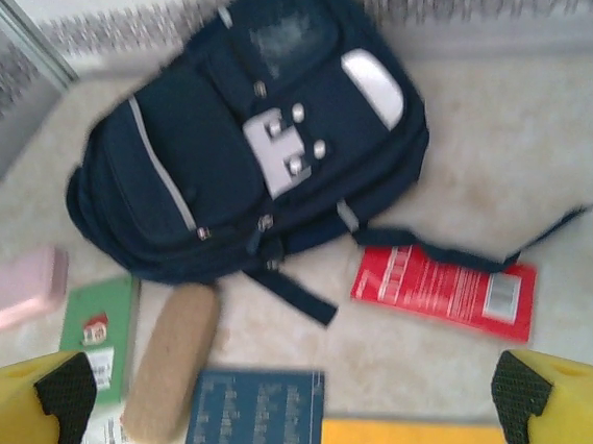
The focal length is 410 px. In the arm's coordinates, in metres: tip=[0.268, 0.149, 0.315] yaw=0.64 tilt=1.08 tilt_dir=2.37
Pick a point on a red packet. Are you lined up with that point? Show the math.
Red packet: at (443, 290)
Going straight down, the gripper lands: below the picture
Error right in the picture ~ 0.061 m
Error up in the picture ~ 0.139 m
Picture right, in the arm's axes = (cos(yaw), sin(yaw)) = (cos(0.64), sin(0.64)) = (0.802, 0.597)
Picture up, in the arm's axes = (-sin(yaw), cos(yaw)) = (-0.597, 0.802)
Move = error right * picture right + error up * picture up = 0.061 * (0.802, 0.597) + 0.139 * (-0.597, 0.802) = (-0.034, 0.148) m
Goal = tip + move = (0.268, 0.149) + (-0.034, 0.148) = (0.234, 0.297) m
Distance to move = sqrt((-0.034)**2 + 0.148**2) = 0.152 m
Lined up (within 0.02 m)? 0.152 >= 0.02, so no
